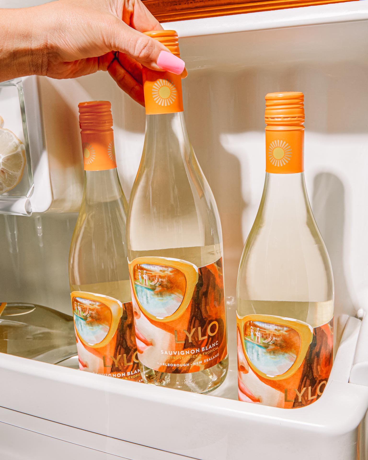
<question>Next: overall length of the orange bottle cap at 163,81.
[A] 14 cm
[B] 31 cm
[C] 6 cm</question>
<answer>C</answer>
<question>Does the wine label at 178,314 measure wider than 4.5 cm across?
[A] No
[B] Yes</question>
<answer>B</answer>
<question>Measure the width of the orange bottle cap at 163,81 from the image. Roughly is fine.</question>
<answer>3 cm</answer>
